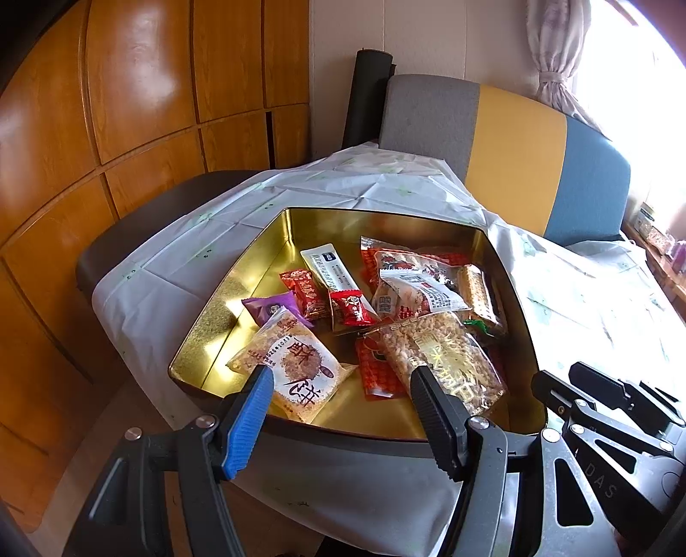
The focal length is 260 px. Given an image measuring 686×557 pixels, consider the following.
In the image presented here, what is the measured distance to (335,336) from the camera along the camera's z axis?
0.247 metres

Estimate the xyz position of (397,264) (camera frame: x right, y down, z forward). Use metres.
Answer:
(0.063, -0.038, 0.284)

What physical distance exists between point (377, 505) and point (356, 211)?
1.058 ft

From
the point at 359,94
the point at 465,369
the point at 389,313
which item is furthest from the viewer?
the point at 359,94

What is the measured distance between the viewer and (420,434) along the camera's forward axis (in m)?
0.176

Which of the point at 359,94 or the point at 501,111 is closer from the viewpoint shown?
the point at 501,111

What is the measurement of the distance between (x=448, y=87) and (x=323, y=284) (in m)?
1.001

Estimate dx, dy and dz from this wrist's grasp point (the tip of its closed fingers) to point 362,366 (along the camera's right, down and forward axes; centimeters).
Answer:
(1.8, 2.0, 7.8)

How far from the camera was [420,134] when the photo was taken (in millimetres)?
842

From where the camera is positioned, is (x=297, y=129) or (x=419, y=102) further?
(x=297, y=129)

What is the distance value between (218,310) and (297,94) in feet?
4.398

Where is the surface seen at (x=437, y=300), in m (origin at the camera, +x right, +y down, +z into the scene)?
(0.077, 0.002, 0.202)

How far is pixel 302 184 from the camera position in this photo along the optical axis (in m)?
0.536

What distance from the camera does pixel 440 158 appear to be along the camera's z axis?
33.54 inches

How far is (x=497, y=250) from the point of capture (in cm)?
34.7

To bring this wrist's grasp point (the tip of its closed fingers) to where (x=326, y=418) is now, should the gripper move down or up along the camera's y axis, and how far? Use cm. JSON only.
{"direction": "down", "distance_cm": 5.8}

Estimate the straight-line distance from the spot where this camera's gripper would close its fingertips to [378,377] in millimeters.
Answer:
80

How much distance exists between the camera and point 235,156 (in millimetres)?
894

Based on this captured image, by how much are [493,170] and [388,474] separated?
102.0cm

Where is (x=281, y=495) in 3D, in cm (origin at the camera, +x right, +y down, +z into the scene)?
(-4.3, 14.1, 14.7)

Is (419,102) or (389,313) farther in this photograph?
(419,102)

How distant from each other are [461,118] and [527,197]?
15.17 inches

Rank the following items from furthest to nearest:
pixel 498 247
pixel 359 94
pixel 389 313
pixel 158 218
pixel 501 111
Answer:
1. pixel 359 94
2. pixel 501 111
3. pixel 158 218
4. pixel 498 247
5. pixel 389 313

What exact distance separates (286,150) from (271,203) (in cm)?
89.0

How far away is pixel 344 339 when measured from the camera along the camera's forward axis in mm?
245

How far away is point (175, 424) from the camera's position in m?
0.189

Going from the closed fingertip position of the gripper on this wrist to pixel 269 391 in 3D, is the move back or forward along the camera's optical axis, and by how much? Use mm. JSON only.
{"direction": "back", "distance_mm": 23}
